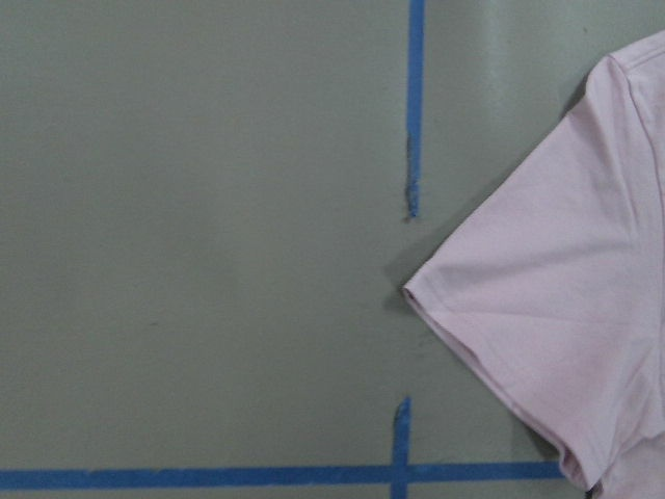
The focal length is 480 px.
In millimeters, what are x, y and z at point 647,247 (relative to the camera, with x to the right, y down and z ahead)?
(188, -3, 288)

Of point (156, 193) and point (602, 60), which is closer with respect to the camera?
point (156, 193)

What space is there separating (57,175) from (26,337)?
7.9cm

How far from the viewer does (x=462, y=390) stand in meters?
0.259

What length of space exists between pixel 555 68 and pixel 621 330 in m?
0.160

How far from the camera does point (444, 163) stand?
272 millimetres

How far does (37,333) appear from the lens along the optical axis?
228 millimetres

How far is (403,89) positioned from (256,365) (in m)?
0.170

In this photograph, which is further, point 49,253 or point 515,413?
point 515,413

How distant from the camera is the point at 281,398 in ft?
0.800

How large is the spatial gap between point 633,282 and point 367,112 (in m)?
0.184

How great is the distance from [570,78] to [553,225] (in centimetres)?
9.3

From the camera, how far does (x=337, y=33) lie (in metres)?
0.269

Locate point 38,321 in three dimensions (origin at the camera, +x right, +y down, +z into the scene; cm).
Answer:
(-13.9, 3.3, 22.8)

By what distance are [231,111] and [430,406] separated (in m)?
0.188

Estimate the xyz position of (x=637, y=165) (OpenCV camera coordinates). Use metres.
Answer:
(0.185, -0.053, 0.293)

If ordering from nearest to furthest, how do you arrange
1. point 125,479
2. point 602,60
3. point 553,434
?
point 125,479
point 553,434
point 602,60

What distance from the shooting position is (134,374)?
23.3 centimetres

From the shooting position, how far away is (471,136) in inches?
10.88

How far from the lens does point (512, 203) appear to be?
0.274m

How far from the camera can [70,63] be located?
243 mm

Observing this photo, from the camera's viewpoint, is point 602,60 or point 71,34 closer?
point 71,34

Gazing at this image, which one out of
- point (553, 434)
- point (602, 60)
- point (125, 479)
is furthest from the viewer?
point (602, 60)
